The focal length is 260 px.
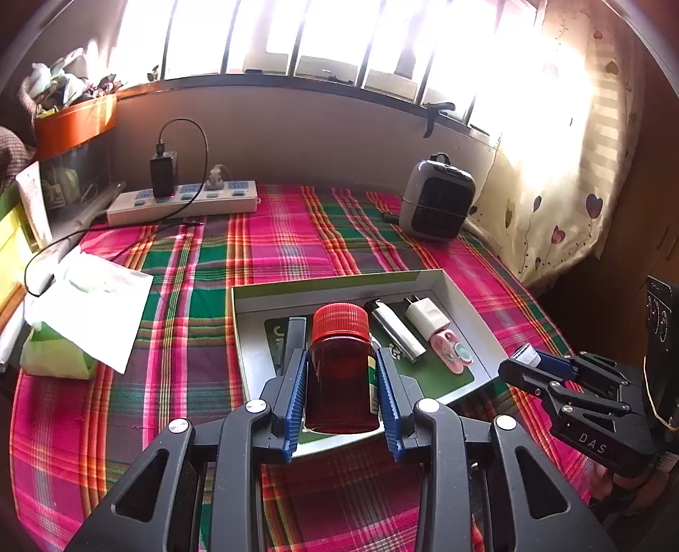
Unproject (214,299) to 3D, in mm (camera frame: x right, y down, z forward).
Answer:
(-124, 10, 240)

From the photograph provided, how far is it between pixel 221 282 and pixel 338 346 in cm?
19.9

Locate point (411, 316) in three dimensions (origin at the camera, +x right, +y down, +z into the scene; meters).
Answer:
(0.077, 0.030, 0.270)

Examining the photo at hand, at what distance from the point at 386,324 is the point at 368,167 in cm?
41.1

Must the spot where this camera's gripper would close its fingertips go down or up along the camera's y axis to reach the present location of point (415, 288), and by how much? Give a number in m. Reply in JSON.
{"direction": "up", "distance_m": 0.035}

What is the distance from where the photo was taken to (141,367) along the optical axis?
6.61 inches

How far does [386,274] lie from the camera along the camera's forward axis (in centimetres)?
27.1

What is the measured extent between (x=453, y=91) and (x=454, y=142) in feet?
0.445

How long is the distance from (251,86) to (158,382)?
0.512 meters

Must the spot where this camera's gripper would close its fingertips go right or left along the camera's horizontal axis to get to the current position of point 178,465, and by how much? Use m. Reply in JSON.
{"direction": "left", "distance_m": 0.043}

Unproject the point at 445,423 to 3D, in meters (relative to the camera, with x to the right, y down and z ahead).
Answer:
(0.033, 0.041, 0.068)

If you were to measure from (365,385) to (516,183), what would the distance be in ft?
2.182

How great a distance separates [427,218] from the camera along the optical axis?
0.396m

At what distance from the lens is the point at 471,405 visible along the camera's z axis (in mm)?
212

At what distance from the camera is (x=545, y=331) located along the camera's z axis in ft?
1.060

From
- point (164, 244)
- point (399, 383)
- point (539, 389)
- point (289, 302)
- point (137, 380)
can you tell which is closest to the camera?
point (399, 383)

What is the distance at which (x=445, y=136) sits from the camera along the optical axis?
505 mm

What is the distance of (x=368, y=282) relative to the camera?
0.269m

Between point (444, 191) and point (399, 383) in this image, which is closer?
point (399, 383)

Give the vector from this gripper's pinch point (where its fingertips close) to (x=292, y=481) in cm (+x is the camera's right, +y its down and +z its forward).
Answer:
(-3.1, 9.7, 1.1)

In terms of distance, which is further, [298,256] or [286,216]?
[286,216]

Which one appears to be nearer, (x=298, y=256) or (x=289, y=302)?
(x=289, y=302)

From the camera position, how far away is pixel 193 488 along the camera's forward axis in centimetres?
5.0

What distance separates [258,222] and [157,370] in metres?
0.252

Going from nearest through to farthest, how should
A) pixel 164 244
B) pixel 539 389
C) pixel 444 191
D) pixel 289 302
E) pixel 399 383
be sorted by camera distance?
pixel 399 383 < pixel 539 389 < pixel 289 302 < pixel 164 244 < pixel 444 191

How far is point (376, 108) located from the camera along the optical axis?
17.59 inches

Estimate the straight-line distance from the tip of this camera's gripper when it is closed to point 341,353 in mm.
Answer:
25
